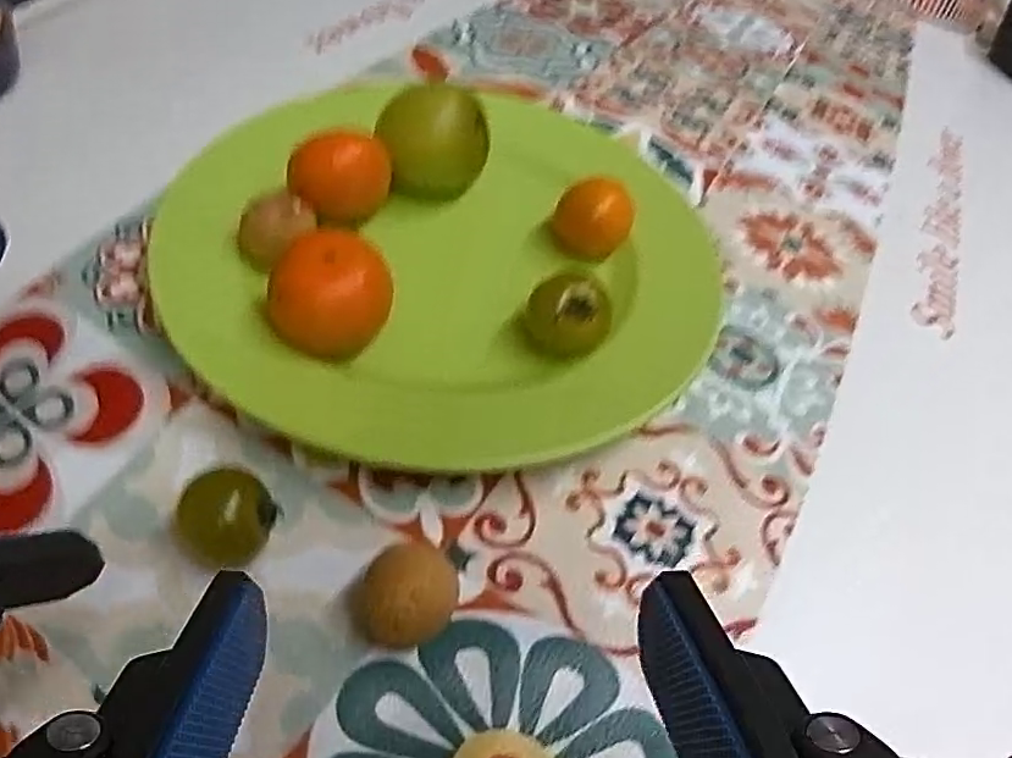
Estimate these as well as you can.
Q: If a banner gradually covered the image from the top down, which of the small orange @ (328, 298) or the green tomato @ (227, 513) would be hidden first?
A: the small orange
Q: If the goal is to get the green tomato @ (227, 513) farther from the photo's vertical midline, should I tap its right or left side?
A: right
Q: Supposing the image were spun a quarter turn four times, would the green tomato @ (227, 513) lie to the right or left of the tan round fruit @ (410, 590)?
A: left
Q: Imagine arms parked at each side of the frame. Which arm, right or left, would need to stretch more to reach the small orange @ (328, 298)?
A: right
